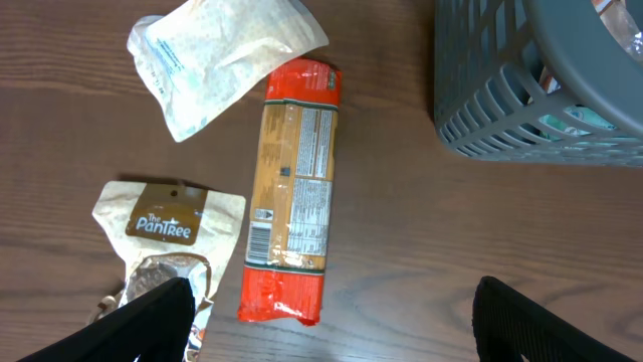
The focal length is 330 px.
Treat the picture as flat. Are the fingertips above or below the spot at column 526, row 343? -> Above
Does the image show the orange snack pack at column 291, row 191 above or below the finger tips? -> Above
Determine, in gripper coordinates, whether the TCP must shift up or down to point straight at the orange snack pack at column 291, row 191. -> Down
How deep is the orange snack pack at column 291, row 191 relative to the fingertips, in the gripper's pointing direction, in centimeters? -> About 24.0 cm
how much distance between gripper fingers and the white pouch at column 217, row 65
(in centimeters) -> About 33.8 cm
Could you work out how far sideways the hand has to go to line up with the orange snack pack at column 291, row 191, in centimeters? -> Left: 3.4 cm
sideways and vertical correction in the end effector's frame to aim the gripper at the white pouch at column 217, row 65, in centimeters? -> Left: 12.0 cm; up: 2.8 cm
